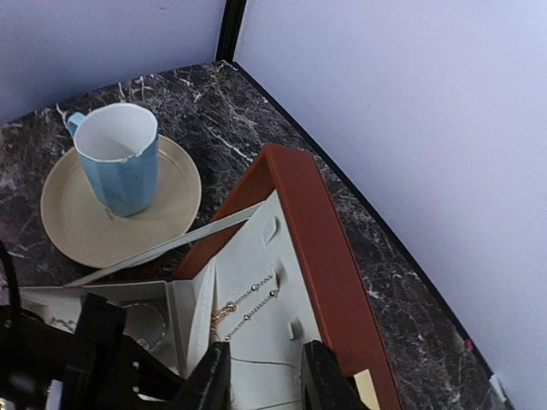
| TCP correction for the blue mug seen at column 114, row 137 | Left 16.6 cm, up 3.1 cm |
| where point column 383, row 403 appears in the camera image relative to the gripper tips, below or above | Below |
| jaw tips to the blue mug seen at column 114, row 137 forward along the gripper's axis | 22.8 cm |
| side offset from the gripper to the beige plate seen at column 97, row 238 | Left 19.1 cm |
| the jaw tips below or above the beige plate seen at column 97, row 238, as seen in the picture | Below |
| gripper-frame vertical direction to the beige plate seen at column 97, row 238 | Down |
